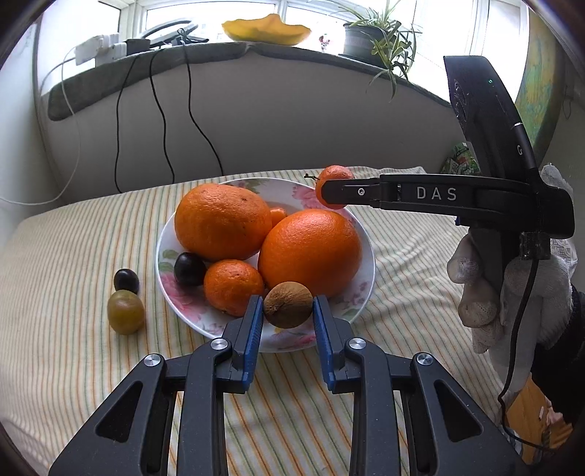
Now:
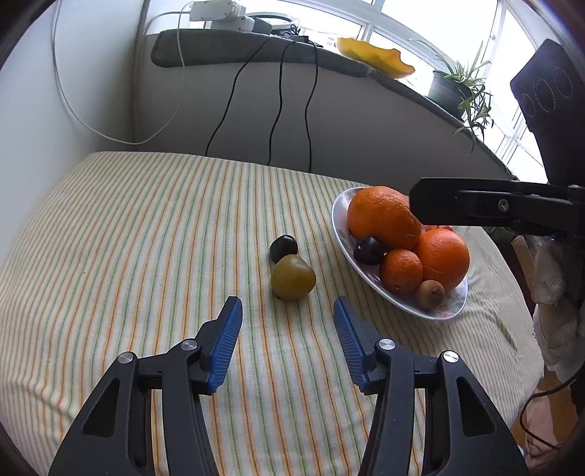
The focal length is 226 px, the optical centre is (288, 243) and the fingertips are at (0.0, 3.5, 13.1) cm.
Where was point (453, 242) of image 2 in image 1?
[309, 229]
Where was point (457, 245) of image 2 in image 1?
[317, 231]
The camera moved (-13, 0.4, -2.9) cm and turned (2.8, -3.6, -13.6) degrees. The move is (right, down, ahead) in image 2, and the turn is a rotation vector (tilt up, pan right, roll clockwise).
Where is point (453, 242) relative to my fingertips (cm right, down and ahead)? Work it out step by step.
Match in image 1: (309, 229)
Lens distortion: too large to triangulate
Depth ≈ 16.9 cm
Right of the camera ≈ 15.4 cm
Down from the camera ≈ -0.1 cm
Offset = (right, down, depth) − fingertips = (15.4, -0.1, 16.9) − (0.0, 3.5, 13.1) = (15.4, -3.6, 3.8) cm
If I closed now, would that point be between the fingertips? no
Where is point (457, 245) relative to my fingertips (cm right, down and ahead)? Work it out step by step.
Match in image 1: (317, 231)
Lens distortion: too large to triangulate
Depth ≈ 16.8 cm
Right of the camera ≈ 15.9 cm
Down from the camera ≈ 0.1 cm
Offset = (right, down, depth) − fingertips = (15.9, 0.1, 16.8) − (0.0, 3.5, 13.1) = (15.9, -3.4, 3.7) cm
If I closed now, would that point be between the fingertips? no
